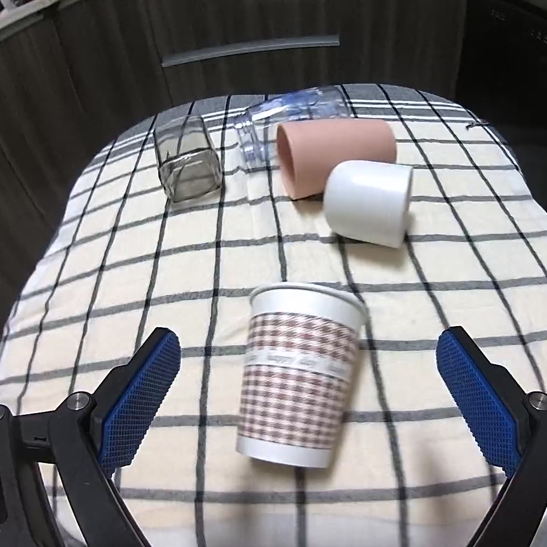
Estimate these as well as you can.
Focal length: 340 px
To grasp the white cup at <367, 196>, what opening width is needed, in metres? approx. 0.066 m
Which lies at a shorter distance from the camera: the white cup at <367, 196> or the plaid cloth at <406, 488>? the plaid cloth
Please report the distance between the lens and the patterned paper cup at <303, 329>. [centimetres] approx. 16.4 cm
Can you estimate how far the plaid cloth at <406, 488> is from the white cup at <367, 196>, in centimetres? approx. 20.3 cm
